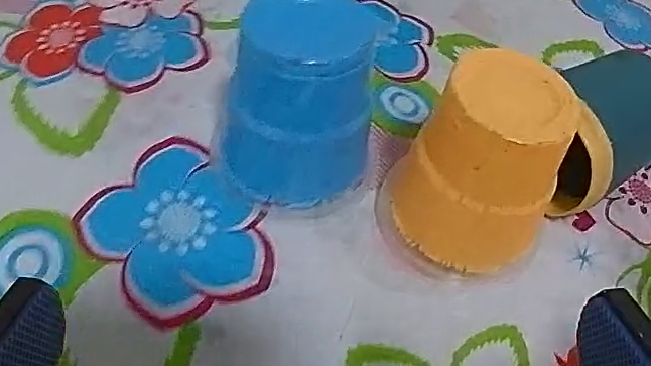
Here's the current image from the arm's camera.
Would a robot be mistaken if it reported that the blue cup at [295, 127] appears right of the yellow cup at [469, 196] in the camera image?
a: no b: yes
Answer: b
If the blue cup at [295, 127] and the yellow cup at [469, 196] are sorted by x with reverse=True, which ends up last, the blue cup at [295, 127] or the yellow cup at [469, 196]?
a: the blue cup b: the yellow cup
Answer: a
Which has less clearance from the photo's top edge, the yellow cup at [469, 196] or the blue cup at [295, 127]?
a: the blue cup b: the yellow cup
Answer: a
